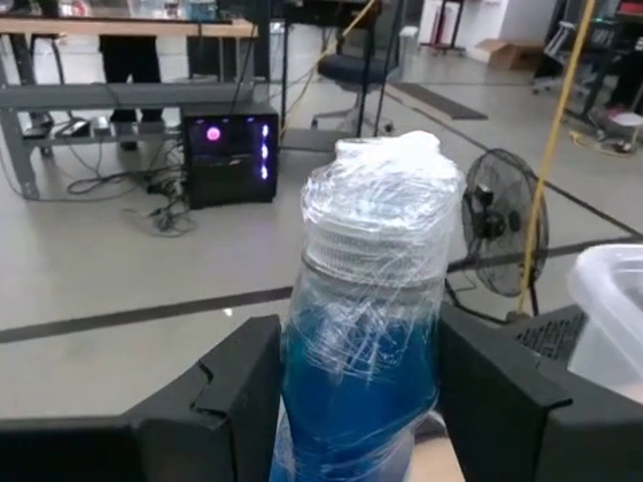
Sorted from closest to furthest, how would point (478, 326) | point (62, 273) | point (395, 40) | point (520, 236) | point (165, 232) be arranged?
point (478, 326), point (520, 236), point (62, 273), point (165, 232), point (395, 40)

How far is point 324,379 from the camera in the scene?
8.6 centimetres

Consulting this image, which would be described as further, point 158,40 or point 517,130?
point 517,130

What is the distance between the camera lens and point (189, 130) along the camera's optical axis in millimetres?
2039

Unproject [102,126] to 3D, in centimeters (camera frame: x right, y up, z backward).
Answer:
(-119.0, 62.1, -231.3)

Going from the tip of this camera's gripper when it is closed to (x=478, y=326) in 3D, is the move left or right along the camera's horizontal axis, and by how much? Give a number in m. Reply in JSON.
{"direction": "right", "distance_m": 0.026}

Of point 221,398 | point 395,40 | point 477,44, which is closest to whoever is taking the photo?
point 221,398

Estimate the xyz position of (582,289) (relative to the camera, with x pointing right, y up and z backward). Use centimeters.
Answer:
(9.2, -1.7, -15.5)

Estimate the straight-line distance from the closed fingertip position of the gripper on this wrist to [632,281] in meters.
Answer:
0.134

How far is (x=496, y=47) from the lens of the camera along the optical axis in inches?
225.37

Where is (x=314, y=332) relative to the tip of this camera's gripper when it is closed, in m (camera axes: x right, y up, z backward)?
(-0.008, 0.002, 0.023)

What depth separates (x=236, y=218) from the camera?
2139mm

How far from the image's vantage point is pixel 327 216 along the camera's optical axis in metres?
0.083

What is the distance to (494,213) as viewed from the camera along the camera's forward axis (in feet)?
5.203

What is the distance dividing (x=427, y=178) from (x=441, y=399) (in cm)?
4.8

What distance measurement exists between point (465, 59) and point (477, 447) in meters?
6.963

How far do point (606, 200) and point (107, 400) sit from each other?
292.9 centimetres

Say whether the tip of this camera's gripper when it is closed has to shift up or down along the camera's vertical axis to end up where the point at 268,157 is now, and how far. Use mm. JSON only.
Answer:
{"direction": "up", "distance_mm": 450}

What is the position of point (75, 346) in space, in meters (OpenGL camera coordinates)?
(-0.794, -0.340, -1.365)

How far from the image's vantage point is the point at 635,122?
11.963ft

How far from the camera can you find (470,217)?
1.726 meters

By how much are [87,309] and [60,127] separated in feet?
4.201

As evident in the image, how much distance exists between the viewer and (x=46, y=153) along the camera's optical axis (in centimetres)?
260.5

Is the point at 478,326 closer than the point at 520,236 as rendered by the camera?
Yes

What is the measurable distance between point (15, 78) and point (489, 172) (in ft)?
7.443

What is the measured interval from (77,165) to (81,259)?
39.92 inches

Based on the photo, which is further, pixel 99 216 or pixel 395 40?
pixel 395 40
